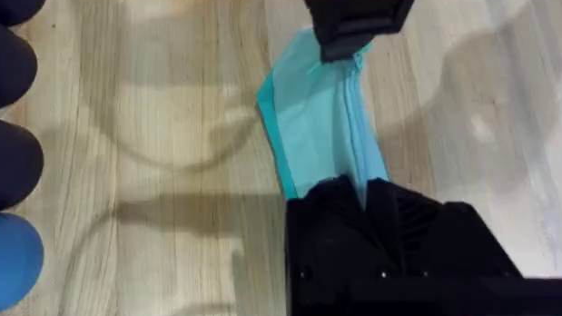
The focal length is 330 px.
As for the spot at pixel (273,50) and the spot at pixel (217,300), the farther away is the spot at pixel (273,50).
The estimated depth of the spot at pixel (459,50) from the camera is 0.329 m.
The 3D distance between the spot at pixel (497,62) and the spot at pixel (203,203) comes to 0.314 m.
